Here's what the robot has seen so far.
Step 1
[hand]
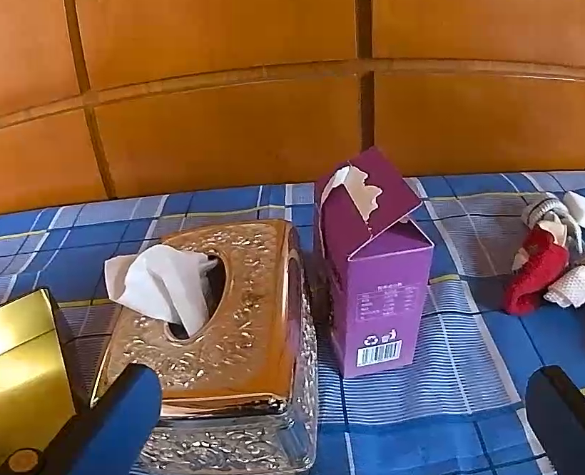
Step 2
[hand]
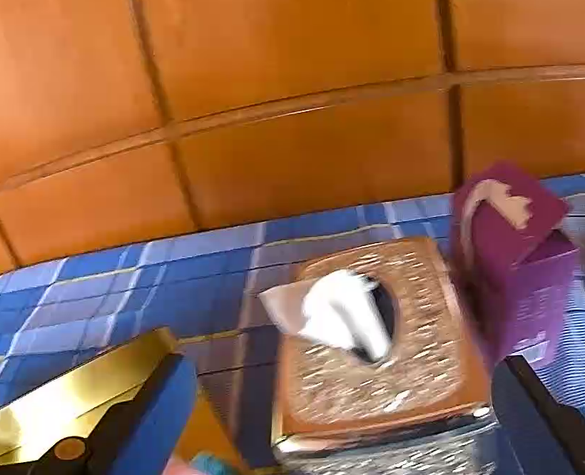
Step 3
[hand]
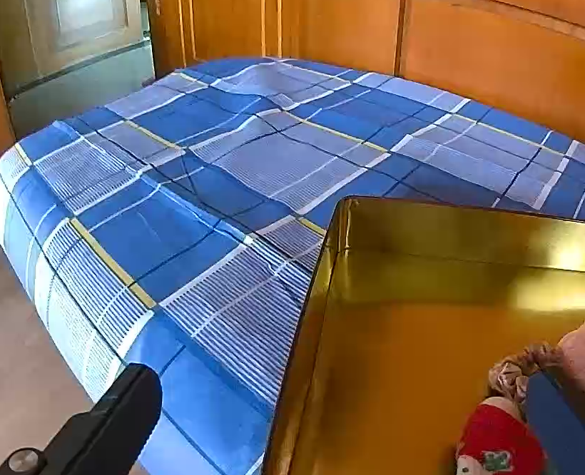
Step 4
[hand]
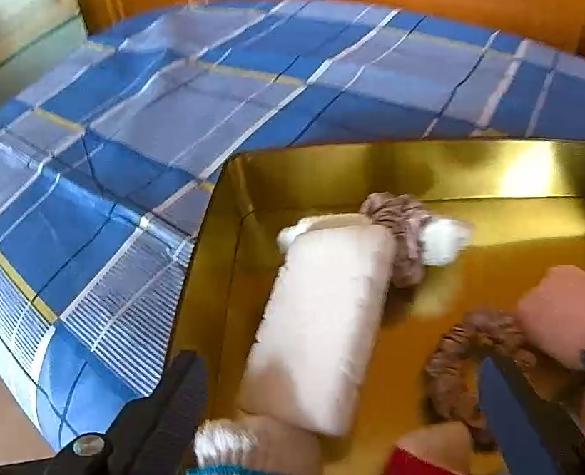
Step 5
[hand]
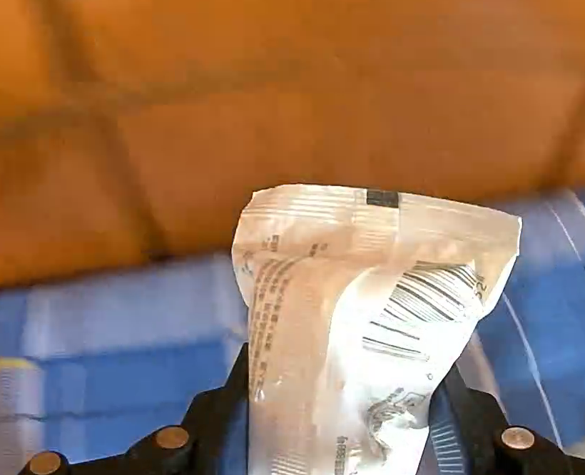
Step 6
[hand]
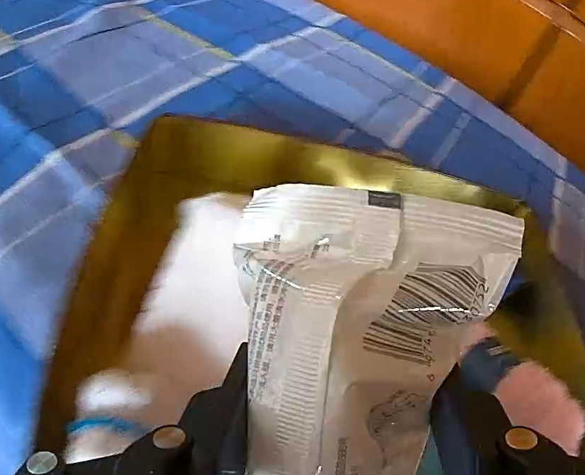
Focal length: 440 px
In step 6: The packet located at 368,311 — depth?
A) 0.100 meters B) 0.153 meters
A
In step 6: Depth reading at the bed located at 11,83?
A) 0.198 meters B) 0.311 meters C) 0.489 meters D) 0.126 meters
B
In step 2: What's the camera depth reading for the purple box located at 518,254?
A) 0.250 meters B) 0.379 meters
A
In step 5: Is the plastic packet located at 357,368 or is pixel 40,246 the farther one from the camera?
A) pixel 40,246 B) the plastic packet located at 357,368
A
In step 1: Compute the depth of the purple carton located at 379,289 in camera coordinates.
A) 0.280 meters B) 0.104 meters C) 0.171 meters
A
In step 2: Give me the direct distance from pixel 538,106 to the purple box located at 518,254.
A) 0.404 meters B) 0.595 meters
A
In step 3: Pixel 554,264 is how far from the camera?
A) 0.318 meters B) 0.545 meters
A
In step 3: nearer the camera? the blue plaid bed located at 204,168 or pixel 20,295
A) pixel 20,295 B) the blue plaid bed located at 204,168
B
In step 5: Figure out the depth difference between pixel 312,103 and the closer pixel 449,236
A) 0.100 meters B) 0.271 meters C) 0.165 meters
C
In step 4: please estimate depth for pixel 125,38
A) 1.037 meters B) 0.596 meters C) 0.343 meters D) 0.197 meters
B
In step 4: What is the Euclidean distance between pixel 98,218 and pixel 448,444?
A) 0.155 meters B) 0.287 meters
B
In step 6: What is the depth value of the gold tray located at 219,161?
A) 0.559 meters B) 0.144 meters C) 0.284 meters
C
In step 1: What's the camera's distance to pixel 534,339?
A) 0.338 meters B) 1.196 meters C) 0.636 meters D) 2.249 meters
A
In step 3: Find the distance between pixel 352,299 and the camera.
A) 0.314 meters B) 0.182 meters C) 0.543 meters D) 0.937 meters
A
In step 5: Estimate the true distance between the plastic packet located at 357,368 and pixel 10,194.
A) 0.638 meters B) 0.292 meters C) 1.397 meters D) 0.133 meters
B
